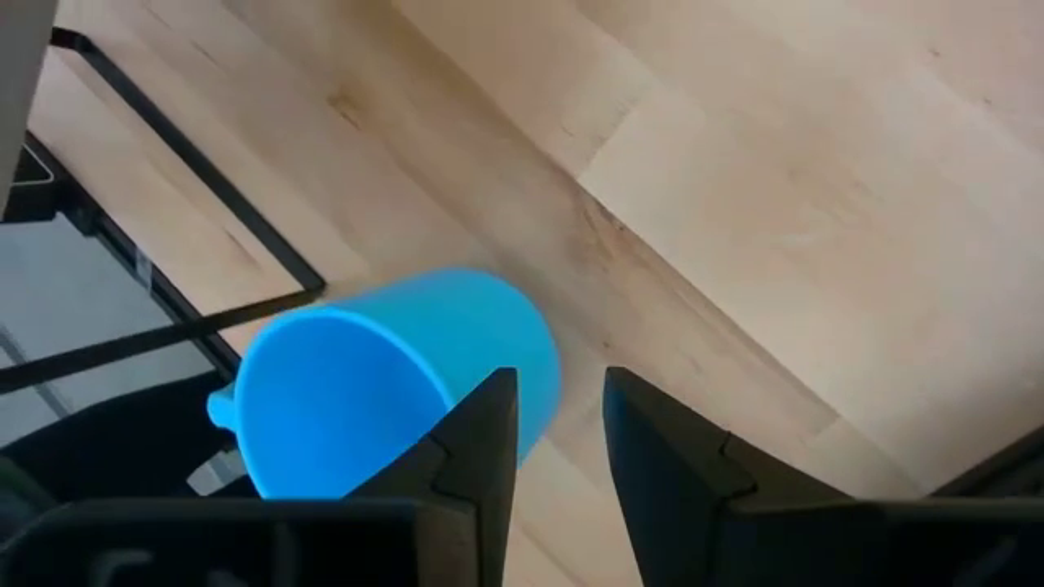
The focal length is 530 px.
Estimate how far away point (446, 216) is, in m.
0.23
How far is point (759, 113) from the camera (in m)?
0.17
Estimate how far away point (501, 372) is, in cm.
10.3
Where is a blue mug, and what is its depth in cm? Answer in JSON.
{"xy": [392, 392], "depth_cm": 22.6}
